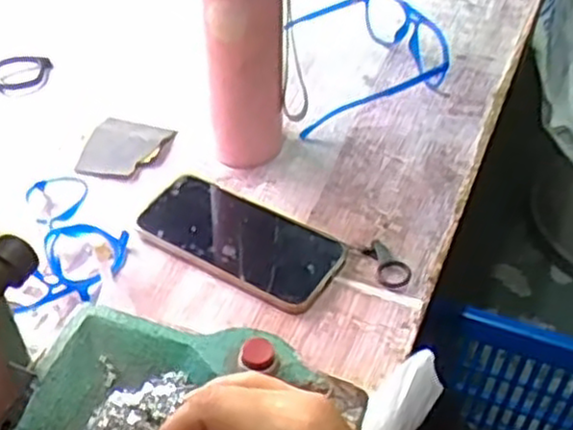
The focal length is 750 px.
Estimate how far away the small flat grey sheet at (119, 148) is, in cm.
68.2
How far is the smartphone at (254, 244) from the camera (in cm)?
60.0
